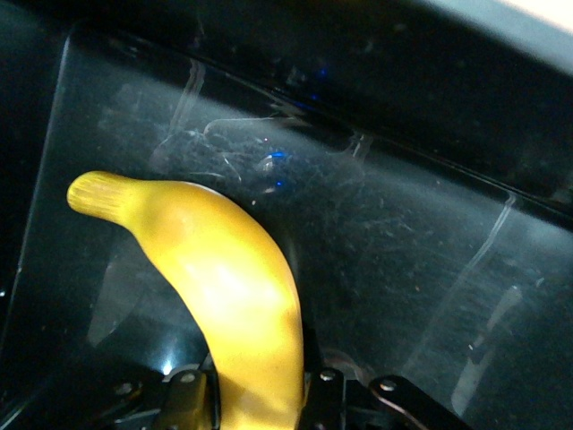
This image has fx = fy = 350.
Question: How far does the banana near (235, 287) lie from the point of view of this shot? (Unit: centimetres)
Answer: 11.5 centimetres, roughly.

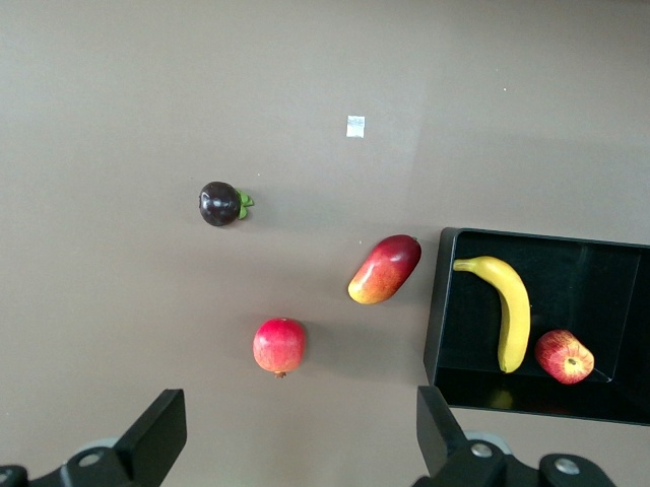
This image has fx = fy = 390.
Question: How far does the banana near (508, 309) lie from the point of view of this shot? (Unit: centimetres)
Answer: 56.5 centimetres, roughly.

